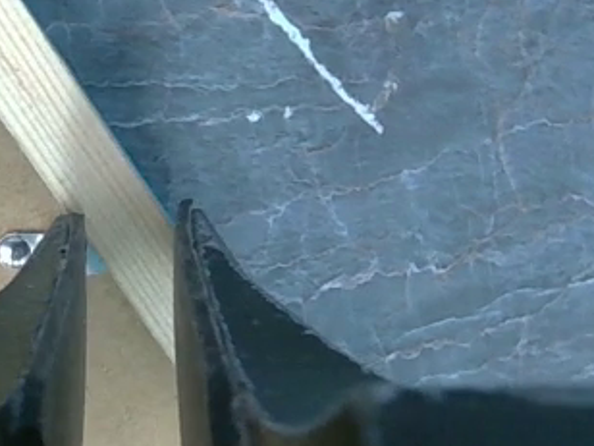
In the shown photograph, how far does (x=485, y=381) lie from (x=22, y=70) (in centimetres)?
13.0

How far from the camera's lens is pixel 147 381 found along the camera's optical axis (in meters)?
0.170

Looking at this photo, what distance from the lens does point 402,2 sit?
0.567ft

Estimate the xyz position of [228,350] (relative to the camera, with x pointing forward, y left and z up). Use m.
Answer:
(0.086, 0.007, -0.013)

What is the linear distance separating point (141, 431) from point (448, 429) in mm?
147

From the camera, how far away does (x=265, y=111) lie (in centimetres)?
17.1

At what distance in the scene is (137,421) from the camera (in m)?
0.172

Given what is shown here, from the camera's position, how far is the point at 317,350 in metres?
0.088

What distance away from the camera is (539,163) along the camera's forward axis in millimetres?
195

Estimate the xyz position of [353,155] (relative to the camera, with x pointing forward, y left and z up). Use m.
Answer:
(0.180, -0.011, 0.014)

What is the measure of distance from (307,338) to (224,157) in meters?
0.084

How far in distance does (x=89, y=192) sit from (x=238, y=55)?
0.041m

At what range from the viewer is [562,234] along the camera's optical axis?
0.203 m

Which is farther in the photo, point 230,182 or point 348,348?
point 348,348

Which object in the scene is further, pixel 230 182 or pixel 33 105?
pixel 230 182

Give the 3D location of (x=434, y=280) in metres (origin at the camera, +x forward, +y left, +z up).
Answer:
(0.196, -0.029, -0.012)

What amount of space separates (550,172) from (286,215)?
61 mm

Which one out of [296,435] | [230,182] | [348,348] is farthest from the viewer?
[348,348]

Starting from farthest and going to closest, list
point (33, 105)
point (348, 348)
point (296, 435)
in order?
point (348, 348)
point (33, 105)
point (296, 435)

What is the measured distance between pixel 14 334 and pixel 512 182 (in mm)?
134

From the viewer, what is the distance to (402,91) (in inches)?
7.05

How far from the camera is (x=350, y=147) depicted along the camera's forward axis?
179 millimetres
